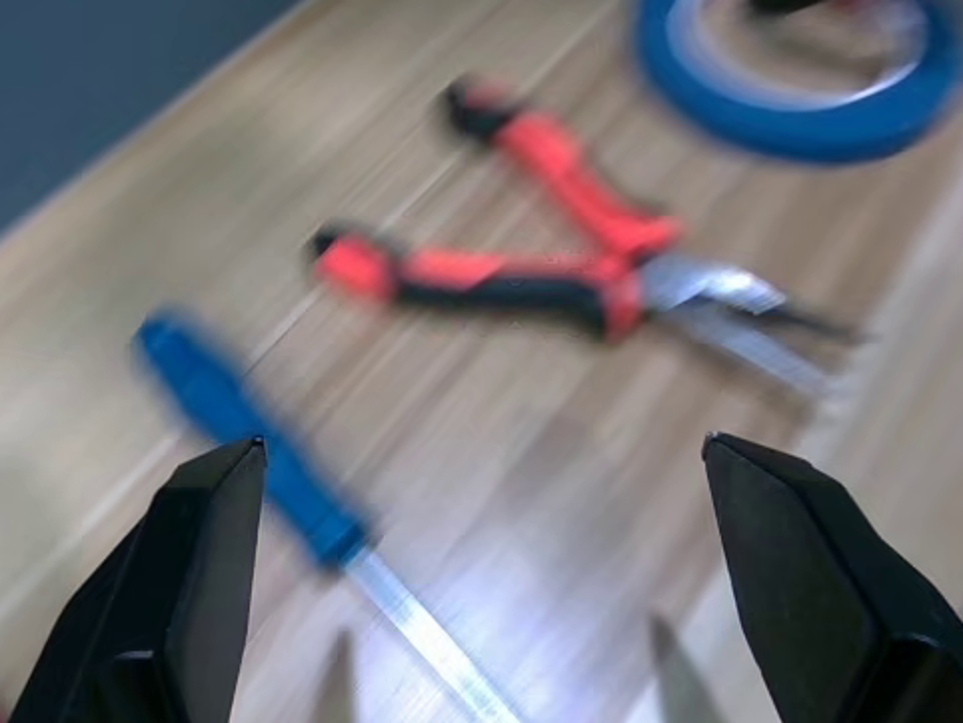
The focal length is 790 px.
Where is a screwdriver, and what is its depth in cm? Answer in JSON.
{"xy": [196, 370], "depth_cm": 20.2}
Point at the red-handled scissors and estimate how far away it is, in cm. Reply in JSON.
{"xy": [636, 280], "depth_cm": 21.0}
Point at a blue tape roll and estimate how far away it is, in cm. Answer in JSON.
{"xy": [876, 124], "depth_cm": 23.5}
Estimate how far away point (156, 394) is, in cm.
20.9
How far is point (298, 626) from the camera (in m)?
0.177
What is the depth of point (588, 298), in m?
0.205
